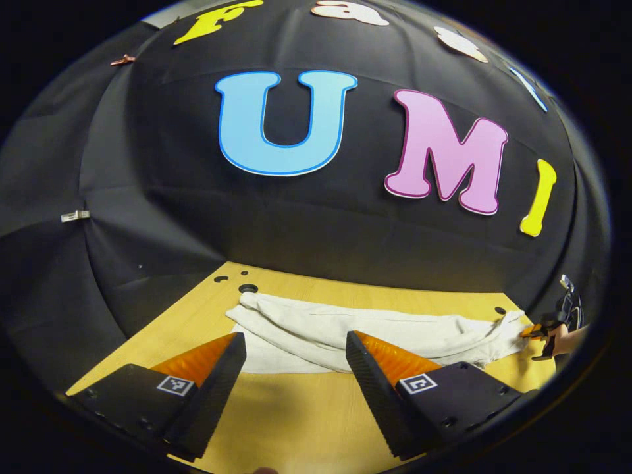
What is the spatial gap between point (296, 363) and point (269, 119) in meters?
0.570

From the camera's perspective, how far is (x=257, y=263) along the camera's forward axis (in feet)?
2.104

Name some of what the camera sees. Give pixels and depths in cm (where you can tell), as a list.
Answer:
- cuffs [249,301]: 45.6 cm
- wooden table [281,414]

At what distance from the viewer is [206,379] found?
0.071m

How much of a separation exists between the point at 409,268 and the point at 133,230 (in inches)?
34.25

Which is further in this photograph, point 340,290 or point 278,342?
point 340,290

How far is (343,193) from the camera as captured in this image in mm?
478

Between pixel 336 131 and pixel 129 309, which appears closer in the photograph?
pixel 336 131

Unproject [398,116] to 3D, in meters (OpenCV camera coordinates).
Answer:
(0.194, -0.306, 0.375)

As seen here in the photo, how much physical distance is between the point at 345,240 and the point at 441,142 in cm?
38.0

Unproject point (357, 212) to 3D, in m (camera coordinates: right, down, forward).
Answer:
(0.101, -0.068, 0.502)

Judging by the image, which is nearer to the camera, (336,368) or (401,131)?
(336,368)

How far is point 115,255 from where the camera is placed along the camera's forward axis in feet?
1.476

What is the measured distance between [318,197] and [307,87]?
0.307m

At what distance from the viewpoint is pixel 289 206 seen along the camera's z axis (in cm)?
51.1

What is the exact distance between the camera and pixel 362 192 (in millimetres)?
472

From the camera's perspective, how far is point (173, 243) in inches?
22.39

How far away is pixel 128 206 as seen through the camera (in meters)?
0.457
